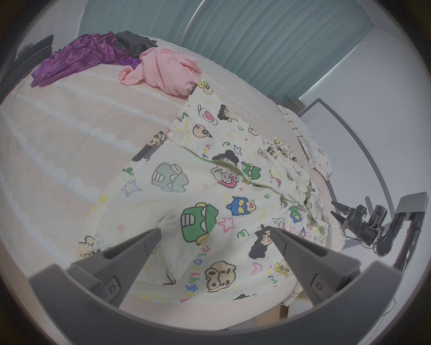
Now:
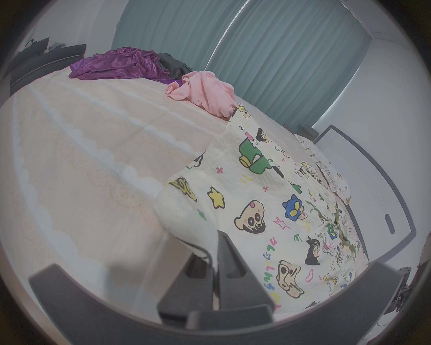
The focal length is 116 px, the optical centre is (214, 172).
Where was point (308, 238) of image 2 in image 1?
[260, 227]
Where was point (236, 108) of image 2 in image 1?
[195, 84]
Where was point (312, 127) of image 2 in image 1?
[299, 98]
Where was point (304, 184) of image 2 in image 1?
[266, 167]
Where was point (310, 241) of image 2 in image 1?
[260, 232]
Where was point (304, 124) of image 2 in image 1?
[290, 95]
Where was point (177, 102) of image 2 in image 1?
[130, 88]
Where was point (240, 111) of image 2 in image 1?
[201, 88]
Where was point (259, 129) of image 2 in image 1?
[222, 106]
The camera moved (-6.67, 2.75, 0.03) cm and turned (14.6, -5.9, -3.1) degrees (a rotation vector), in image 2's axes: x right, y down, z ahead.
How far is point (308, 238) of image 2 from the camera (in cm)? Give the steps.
In image 1: (260, 227)
Lens distortion: too large to triangulate
Depth by eye ≈ 13.1 cm
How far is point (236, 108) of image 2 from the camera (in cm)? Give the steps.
In image 1: (195, 84)
Lens distortion: too large to triangulate
Depth by eye ≈ 28.7 cm
